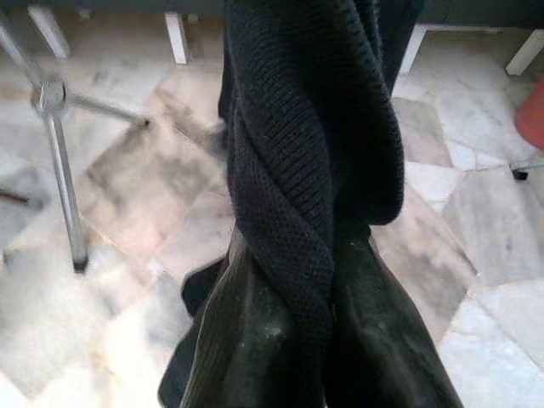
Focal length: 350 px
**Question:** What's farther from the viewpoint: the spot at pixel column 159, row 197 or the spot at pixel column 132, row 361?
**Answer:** the spot at pixel column 159, row 197

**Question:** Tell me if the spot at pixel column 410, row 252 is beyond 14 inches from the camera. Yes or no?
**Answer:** yes

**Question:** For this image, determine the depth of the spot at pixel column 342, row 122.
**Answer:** about 2.6 inches

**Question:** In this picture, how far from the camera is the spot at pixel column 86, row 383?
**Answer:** about 25.5 inches

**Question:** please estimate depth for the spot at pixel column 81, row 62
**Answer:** about 41.7 inches

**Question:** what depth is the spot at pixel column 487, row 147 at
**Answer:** about 37.8 inches

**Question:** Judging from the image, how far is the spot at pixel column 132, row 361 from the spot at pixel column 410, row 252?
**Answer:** about 25.2 inches

